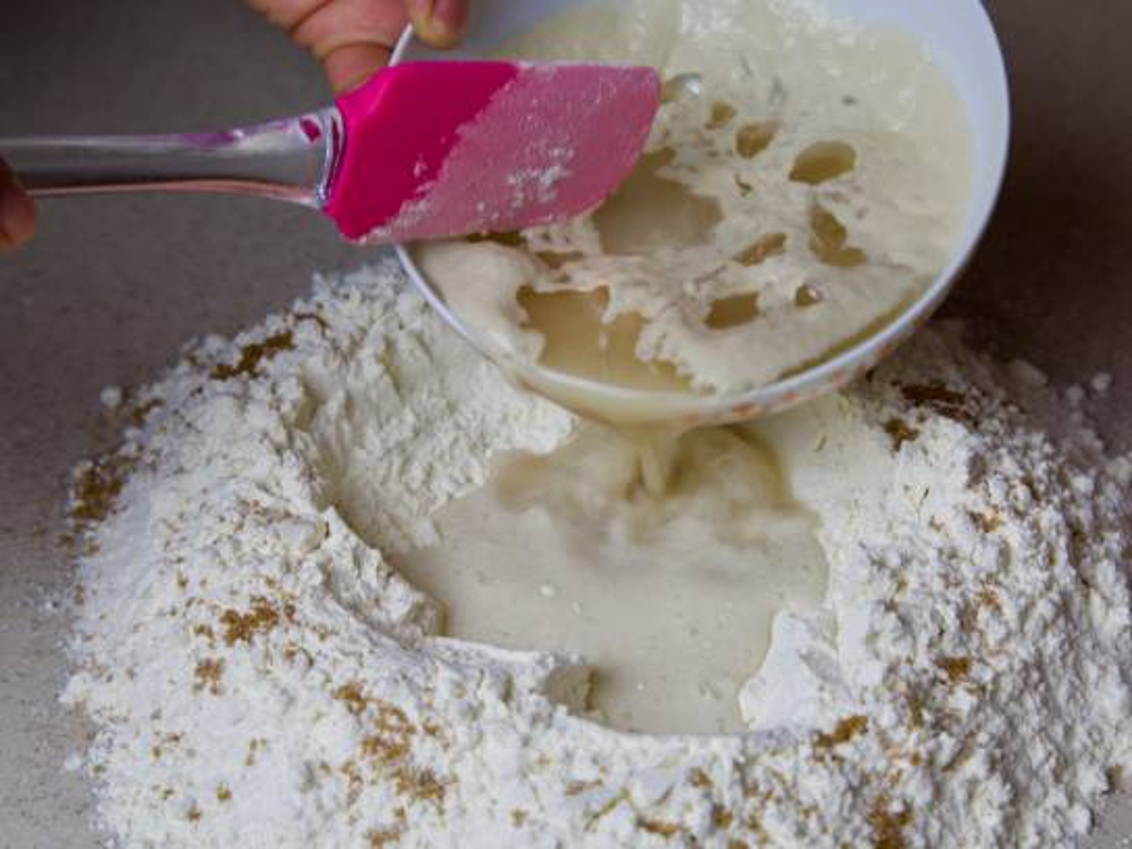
[request] What's the end-to-end length of the pink silicone spatula blade?
A: 8.0 cm
B: 15.8 cm
C: 4.0 cm
D: 31.4 cm
[reply] A
[request] Can you tell how far the pink silicone spatula blade is from the camera?
A: 63.2 cm
B: 30.3 cm
[reply] A
